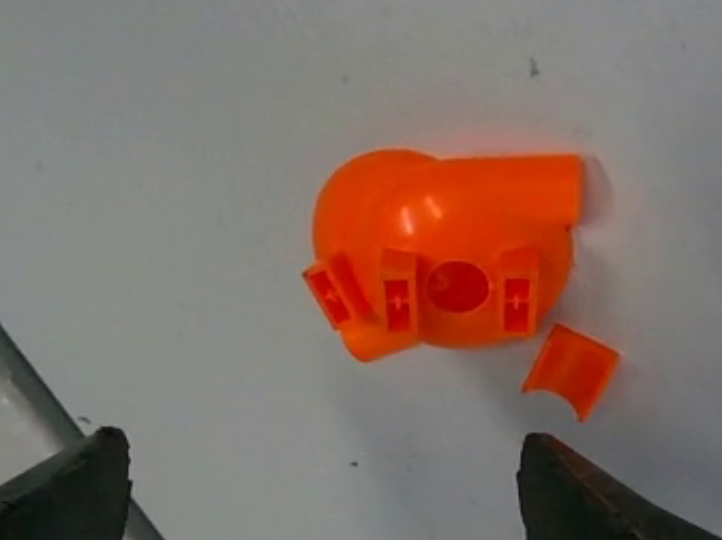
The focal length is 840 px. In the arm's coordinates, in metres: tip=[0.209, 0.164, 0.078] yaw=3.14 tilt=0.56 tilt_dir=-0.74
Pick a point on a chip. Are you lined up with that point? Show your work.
Chip: pixel (570, 369)
Spot straight below the gripper: (417, 337)
Gap right in the picture ≈ 0.031 m
Gap up in the picture ≈ -0.008 m
Picture right, in the arm's axes = (cos(yaw), sin(yaw)) = (cos(3.14), sin(3.14)) = (-1.000, 0.002)
Picture up, in the arm's axes = (-sin(yaw), cos(yaw)) = (-0.002, -1.000)
Move = gap right × picture right + gap up × picture up = 0.031 × (-1.000, 0.002) + (-0.008) × (-0.002, -1.000) = (-0.031, 0.008) m
New position = tip + move = (0.209, 0.164) + (-0.031, 0.008) = (0.178, 0.172) m
Length of the move = √((-0.031)² + 0.008²) = 0.032 m
Lined up (within 0.02 m)? 0.032 ≥ 0.02, so no
